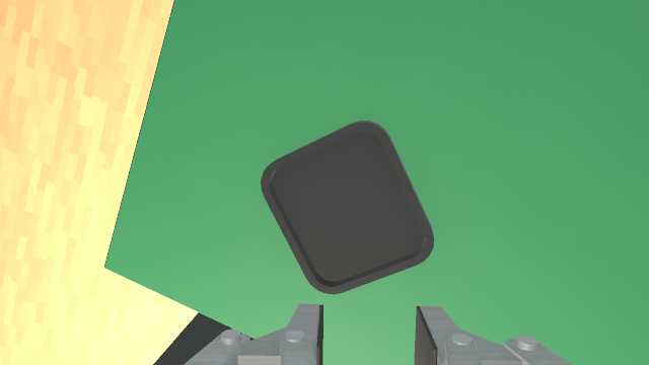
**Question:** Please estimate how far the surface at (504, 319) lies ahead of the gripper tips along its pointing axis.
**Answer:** 0.230 m

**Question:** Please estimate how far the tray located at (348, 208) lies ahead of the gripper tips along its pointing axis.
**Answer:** 0.239 m

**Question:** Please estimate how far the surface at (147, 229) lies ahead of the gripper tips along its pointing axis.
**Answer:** 0.274 m

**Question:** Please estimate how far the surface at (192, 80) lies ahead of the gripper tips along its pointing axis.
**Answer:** 0.254 m

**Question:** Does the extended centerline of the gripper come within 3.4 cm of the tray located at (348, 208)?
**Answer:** Yep

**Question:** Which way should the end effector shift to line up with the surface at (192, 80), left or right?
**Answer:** Left

